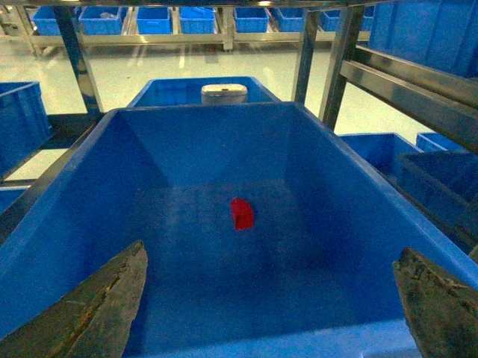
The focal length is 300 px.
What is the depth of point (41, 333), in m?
0.062
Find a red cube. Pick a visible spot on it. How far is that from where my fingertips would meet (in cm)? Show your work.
Where the fingertips would meet: at (271, 252), depth ≈ 10.1 cm
Red cube: at (242, 213), depth ≈ 50.6 cm
Ahead = object depth - fingertip depth = 50.6 - 10.1 = 40.5 cm
Right of the fingertips ≈ -1.3 cm
Down from the fingertips ≈ 2.5 cm
Straight-line distance = √(ahead² + right² + down²) = √(40.5² + (-1.3)² + 2.5²) = 40.6 cm
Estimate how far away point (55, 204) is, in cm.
29.1
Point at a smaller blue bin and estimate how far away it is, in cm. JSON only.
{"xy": [186, 89], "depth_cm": 97.0}
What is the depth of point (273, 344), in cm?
16.9
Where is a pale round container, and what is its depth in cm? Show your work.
Pixel: (223, 93)
Edges: (201, 95), (246, 93)
Span in pixels = √((246 - 201)² + (95 - 93)²) = 45 px
Physical span ≈ 13.2 cm
Distance = focal length × physical span / span in pixels = 300 × 13.2 / 45 = 88.0 cm
